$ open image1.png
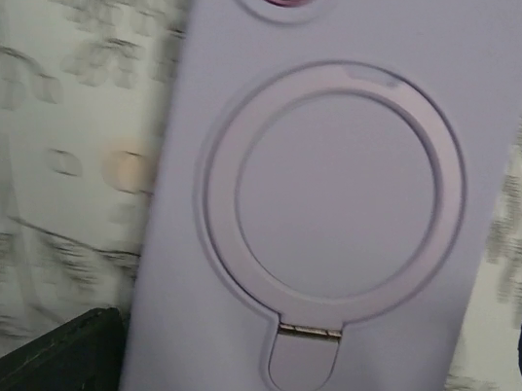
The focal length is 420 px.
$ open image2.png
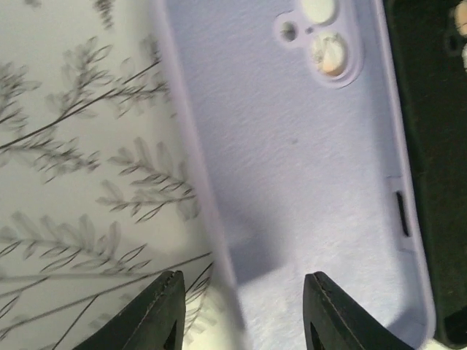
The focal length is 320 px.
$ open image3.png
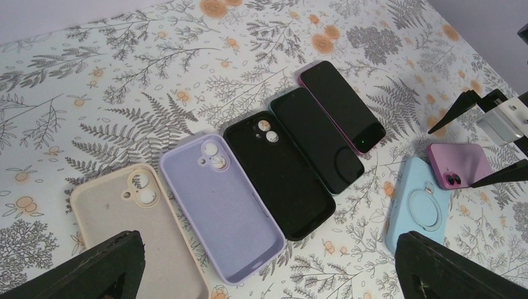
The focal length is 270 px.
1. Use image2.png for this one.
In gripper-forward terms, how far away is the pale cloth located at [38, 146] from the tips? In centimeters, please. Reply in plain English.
Something like 0.5 cm.
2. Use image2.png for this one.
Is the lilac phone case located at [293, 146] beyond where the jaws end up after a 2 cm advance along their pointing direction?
yes
